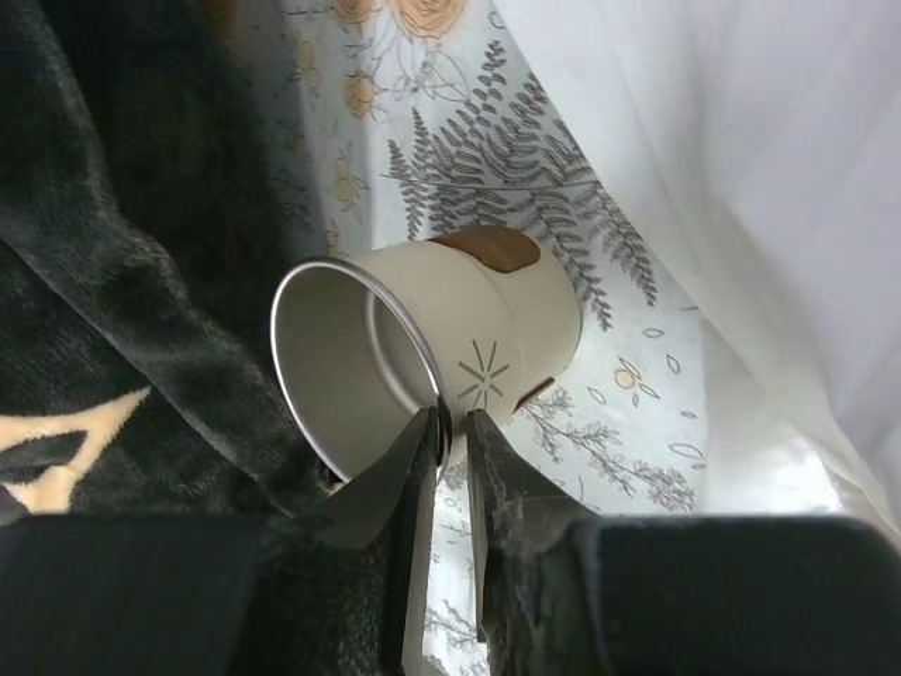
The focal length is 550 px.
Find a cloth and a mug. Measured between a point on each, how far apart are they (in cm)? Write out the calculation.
Cloth: pixel (411, 126), depth ≈ 22.1 cm
Mug: pixel (461, 323), depth ≈ 14.7 cm
Offset in the image plane ≈ 8.5 cm
Depth offset = 22.1 - 14.7 = 7.4 cm
Distance = √(offset in the image plane² + depth offset²) = √(8.5² + 7.4²) = 11.3 cm
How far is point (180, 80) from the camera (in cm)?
20.4
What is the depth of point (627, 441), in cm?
20.6
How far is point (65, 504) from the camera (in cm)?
23.7
